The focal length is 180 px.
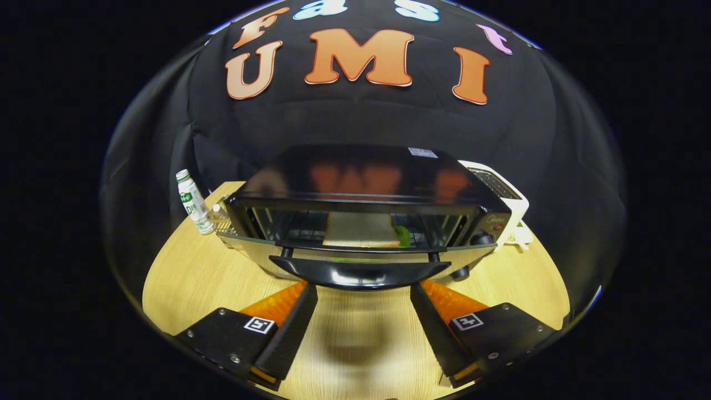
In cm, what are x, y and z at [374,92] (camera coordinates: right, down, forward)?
(4.1, -41.5, 46.4)

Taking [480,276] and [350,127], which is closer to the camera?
[480,276]

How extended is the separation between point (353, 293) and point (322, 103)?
0.61 metres

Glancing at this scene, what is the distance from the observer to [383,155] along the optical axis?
9.76 inches

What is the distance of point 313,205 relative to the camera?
0.15 metres

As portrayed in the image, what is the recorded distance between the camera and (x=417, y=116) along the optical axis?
19.97 inches

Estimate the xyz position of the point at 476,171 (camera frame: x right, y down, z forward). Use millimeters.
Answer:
(255, -90, 338)

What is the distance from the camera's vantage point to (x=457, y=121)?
1.636 feet

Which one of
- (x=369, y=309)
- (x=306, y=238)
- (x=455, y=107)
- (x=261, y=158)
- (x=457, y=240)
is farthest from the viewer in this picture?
(x=261, y=158)

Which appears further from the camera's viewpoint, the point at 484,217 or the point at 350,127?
the point at 350,127

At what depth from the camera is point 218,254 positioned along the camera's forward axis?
29.7 cm

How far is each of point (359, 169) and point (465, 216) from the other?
13.1cm

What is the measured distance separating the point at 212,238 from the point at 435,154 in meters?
0.53

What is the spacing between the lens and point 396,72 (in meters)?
0.41

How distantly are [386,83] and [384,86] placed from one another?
1.7cm

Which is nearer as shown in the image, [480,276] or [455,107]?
[480,276]

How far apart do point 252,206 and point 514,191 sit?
40.5cm

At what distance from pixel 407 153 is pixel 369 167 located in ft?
0.31

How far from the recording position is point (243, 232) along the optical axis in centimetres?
18.1

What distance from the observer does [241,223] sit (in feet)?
0.56

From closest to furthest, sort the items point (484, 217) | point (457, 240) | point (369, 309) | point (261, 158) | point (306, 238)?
1. point (484, 217)
2. point (457, 240)
3. point (369, 309)
4. point (306, 238)
5. point (261, 158)

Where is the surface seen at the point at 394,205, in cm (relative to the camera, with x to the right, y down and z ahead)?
(2.8, -0.1, 15.1)

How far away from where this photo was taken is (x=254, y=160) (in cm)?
66.4
